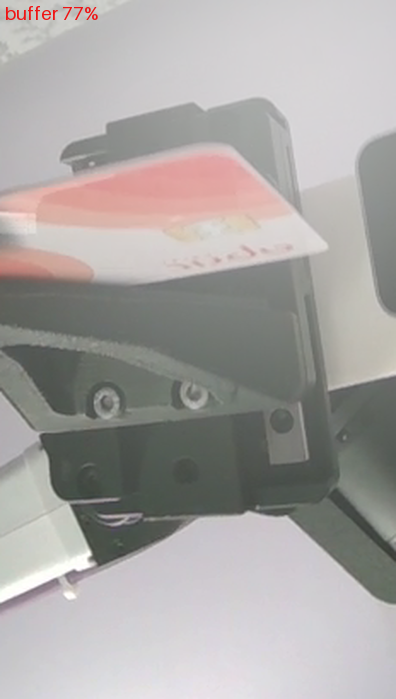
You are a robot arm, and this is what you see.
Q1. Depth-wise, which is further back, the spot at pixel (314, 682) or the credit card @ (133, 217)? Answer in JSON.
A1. {"answer": "spot at pixel (314, 682)"}

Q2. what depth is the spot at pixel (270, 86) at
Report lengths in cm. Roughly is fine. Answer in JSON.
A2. {"answer_cm": 78}

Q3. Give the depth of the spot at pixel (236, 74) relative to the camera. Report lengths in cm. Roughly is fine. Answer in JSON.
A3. {"answer_cm": 79}

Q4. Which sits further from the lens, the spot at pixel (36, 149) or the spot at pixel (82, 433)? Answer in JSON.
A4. {"answer": "spot at pixel (36, 149)"}

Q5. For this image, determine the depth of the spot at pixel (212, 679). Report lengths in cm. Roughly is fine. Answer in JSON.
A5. {"answer_cm": 80}

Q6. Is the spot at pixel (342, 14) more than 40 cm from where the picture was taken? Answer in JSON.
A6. {"answer": true}

